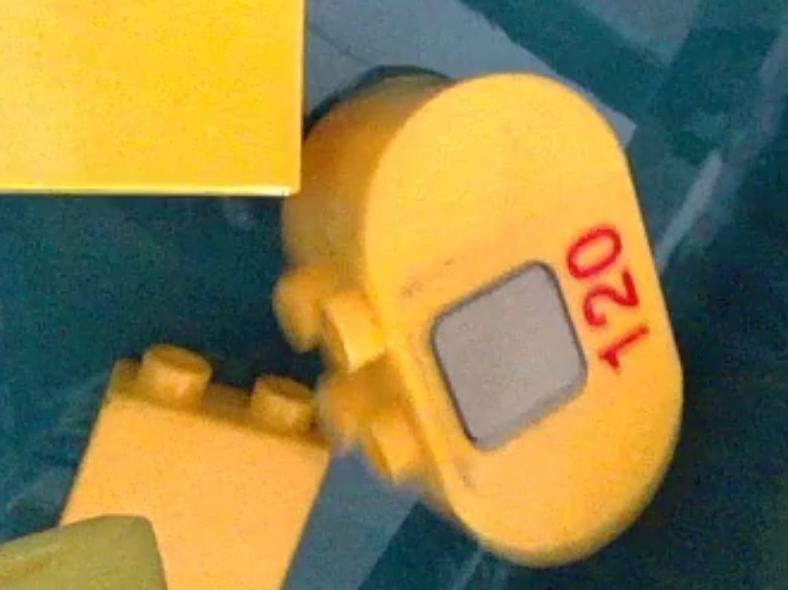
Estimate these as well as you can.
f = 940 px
If you cut the picture in two and binned the half without the yellow brick near (113, 39), which half, right or left, did you bin? Answer in JSON. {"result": "right"}
If the gripper pulled the yellow brick near (113, 39) sideways toward itself, which way would the yellow brick near (113, 39) slide, right or left, from the camera's view? Answer in JSON. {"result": "right"}
